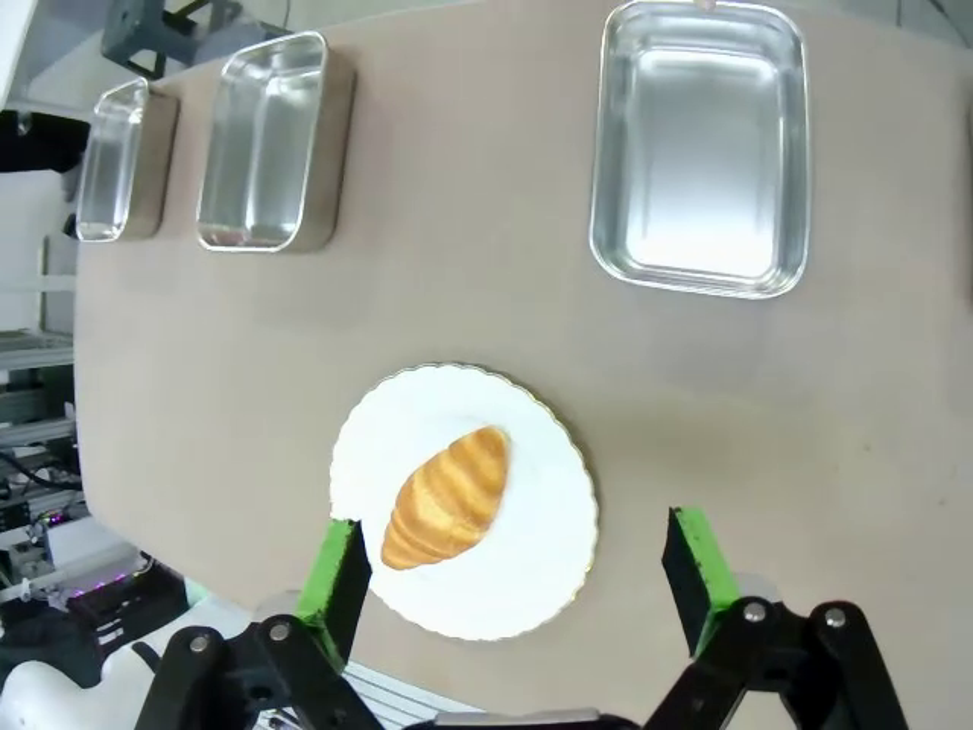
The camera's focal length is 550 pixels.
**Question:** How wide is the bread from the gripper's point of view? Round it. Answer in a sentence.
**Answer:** Width-wise, the bread comes in at 7 cm.

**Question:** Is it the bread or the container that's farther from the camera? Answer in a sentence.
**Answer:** Between the bread and the container, the one lying at greater depth is the bread.

